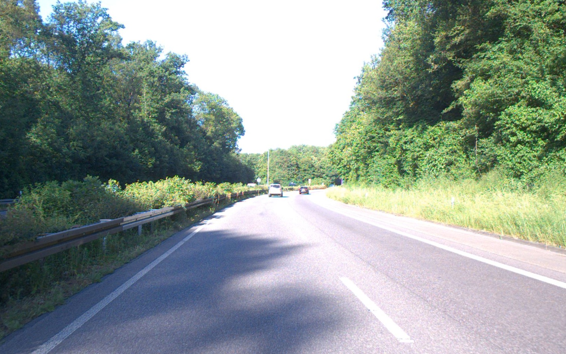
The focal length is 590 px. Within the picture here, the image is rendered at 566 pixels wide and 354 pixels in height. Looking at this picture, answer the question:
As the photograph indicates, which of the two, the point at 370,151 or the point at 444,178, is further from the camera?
the point at 370,151

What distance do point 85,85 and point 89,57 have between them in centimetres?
391

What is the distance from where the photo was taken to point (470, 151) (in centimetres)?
3534

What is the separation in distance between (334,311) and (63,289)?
148 inches

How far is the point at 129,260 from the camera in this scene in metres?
11.6

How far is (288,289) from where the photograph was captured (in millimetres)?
8737

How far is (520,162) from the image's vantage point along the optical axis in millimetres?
27046

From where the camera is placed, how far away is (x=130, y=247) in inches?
548

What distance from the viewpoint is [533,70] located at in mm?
27127

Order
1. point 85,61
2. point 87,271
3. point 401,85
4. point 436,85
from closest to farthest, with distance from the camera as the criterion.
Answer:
1. point 87,271
2. point 436,85
3. point 401,85
4. point 85,61

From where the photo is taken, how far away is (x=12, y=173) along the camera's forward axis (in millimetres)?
47482

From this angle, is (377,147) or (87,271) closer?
(87,271)

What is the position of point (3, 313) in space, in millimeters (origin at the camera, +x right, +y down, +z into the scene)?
(-3359, 1564, 6907)

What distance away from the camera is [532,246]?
16298mm

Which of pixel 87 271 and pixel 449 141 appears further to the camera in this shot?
pixel 449 141

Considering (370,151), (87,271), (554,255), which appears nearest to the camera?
(87,271)

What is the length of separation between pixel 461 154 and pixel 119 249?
27859 mm

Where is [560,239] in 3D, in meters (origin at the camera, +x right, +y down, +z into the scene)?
(7.55, 1.64, 16.18)

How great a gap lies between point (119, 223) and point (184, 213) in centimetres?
986

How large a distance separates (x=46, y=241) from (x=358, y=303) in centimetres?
449

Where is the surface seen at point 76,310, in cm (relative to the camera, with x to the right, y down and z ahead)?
(-252, 156, 706)

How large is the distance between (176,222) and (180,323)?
51.5 feet

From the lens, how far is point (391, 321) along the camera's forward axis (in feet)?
22.1
